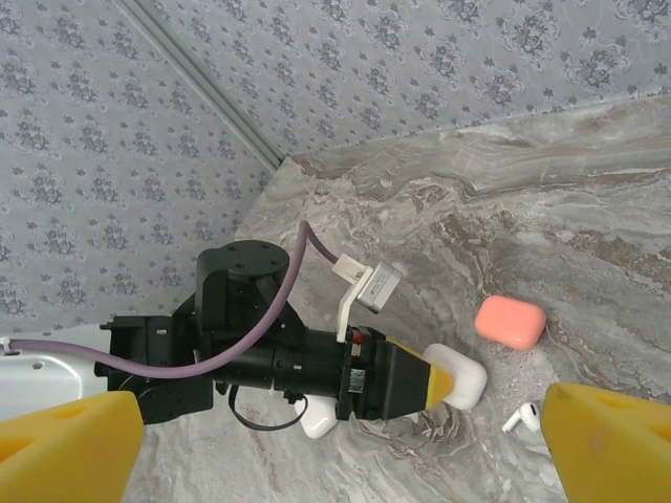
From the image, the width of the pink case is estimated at 5.8cm.
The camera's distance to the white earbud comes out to 32.5cm.
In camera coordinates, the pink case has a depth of 36.7cm.
